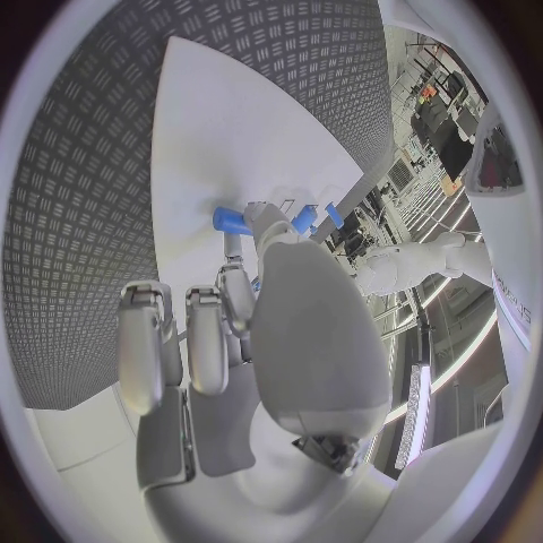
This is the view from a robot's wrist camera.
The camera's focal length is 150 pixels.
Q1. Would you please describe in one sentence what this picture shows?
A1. A fisheye view shows a robotic hand with pale grey fingers in front of a white surface with blue objects on it, beside a dark patterned surface and a cluttered room.

Q2. Is the surface at column 255, row 188 nearer the camera than the surface at column 370, row 153, or is it the reverse?
A2. The surface at column 255, row 188

Q3. Tell me how far into the scene the board near column 216, row 126 sits, measured from the camera. Answer in m.
A3. Around 0.064 metres

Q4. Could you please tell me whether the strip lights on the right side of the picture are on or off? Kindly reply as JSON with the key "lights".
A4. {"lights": "on"}

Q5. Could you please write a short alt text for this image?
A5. Wrist-camera view of a robotic hand reaching towards blue items on a white surface.

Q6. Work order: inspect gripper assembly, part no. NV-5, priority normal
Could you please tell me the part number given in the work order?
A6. NV-5

